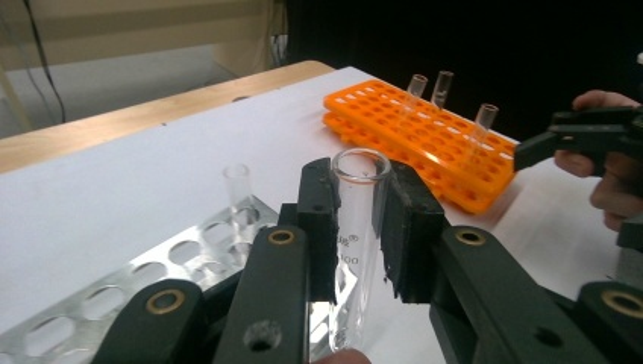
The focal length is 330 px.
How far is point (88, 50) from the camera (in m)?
1.298
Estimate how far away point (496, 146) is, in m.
0.398
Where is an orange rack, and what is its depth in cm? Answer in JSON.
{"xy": [463, 167], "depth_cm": 35.3}
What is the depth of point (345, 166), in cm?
10.1
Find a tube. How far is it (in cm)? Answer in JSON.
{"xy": [360, 164], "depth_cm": 10.2}
